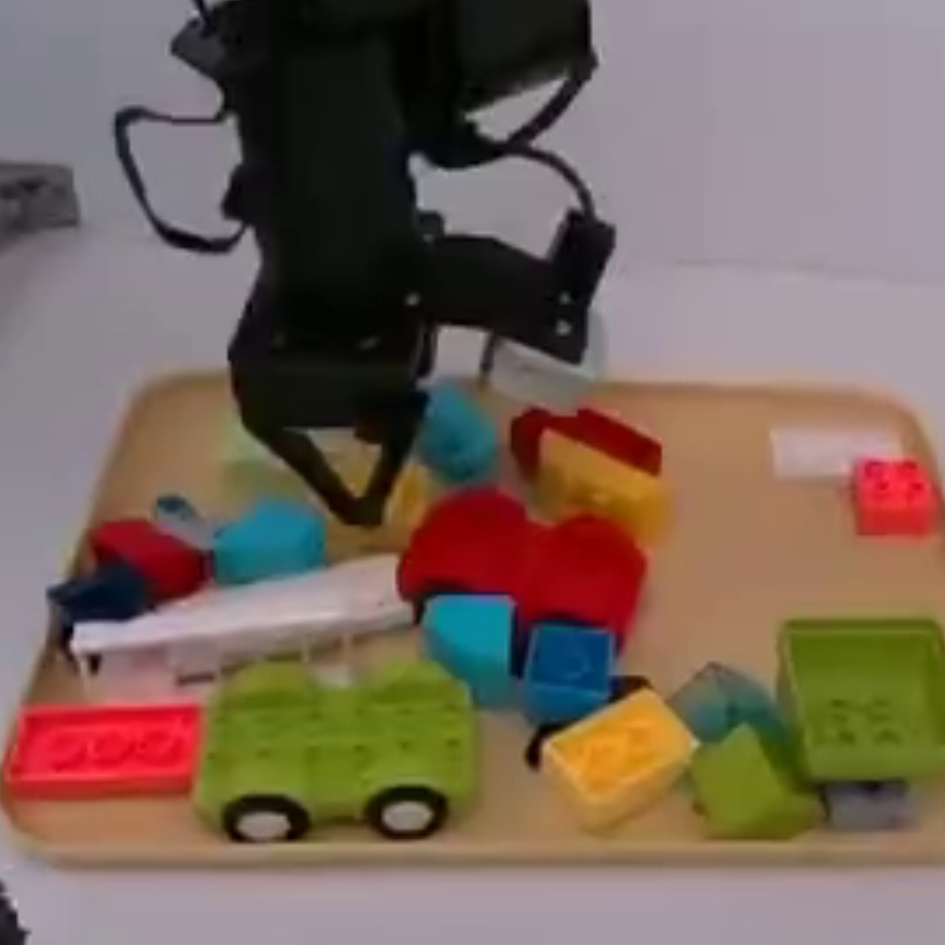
Q: How long is the flat red brick?
A. 14.3 cm B. 3.1 cm C. 6.6 cm D. 30.8 cm
A: C.
Q: Along whichever side is longest, how long is the green wheeled block?
A. 5.2 cm B. 9.6 cm
A: B.
